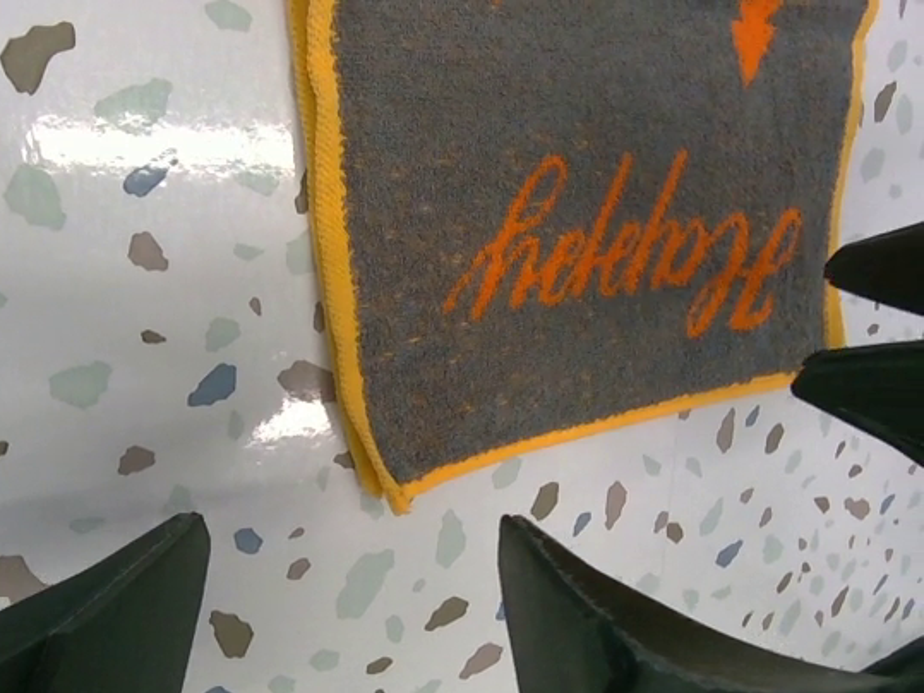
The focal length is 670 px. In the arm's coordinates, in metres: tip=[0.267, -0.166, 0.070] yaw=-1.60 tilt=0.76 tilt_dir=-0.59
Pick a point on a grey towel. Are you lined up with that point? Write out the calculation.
Grey towel: pixel (599, 225)
Spot straight below the gripper: (267, 459)
Offset right in the picture ≈ 0.120 m
Offset up in the picture ≈ 0.072 m
Picture right, in the arm's axes = (cos(yaw), sin(yaw)) = (cos(-1.60), sin(-1.60)) = (-0.029, -1.000)
Picture up, in the arm's axes = (-sin(yaw), cos(yaw)) = (1.000, -0.029)
Move = offset right · picture right + offset up · picture up = 0.120 · (-0.029, -1.000) + 0.072 · (1.000, -0.029) = (0.069, -0.122) m
Target = tip + move = (0.267, -0.166) + (0.069, -0.122) = (0.336, -0.288) m
Length of the move = √(0.069² + (-0.122)²) = 0.140 m
Lined up (within 0.02 m)? 0.140 ≥ 0.02, so no
